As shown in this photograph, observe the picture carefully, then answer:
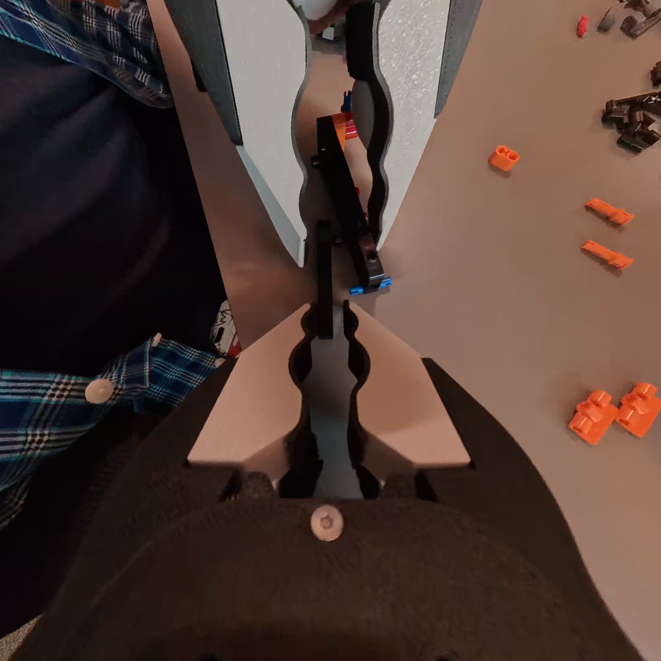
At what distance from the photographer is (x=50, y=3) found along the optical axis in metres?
0.141

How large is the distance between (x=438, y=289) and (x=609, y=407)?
10.4 centimetres

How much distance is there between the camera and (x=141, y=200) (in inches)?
6.66

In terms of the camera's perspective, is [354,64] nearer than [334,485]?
Yes

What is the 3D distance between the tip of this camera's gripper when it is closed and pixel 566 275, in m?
0.140

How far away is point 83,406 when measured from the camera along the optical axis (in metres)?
0.127

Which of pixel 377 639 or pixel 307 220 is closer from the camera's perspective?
pixel 377 639

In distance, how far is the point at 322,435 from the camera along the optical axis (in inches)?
5.59

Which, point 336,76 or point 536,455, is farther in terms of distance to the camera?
point 336,76

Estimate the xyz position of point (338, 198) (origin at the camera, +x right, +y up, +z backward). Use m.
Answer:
(0.005, 0.078, -0.163)

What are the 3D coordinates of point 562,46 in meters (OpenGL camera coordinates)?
(0.170, 0.209, -0.204)

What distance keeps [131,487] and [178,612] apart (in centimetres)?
2.8

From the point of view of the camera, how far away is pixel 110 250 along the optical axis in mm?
156

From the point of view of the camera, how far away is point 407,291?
0.527 ft

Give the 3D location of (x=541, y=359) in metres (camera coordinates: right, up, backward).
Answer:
(0.115, -0.016, -0.152)

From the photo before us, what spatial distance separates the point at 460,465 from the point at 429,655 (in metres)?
0.033

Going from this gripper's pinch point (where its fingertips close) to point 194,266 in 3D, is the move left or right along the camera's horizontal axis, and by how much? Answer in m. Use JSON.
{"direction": "left", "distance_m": 0.100}

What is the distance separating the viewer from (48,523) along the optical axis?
12.4 cm

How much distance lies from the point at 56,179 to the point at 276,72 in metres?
0.124

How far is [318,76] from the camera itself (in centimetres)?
19.6

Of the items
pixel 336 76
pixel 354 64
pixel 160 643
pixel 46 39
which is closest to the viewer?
pixel 160 643

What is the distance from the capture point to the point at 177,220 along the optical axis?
0.186 m

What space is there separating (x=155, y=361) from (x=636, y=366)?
30.8 cm

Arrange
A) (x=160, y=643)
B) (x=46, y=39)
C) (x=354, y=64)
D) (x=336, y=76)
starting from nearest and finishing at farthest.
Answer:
(x=160, y=643) < (x=354, y=64) < (x=46, y=39) < (x=336, y=76)

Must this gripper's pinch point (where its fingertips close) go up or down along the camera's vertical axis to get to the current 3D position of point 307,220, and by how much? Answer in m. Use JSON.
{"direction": "up", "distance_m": 0.053}

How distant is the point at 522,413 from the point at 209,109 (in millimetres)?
269

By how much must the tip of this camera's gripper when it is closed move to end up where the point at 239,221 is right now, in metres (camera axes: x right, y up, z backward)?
(-0.056, 0.052, -0.017)
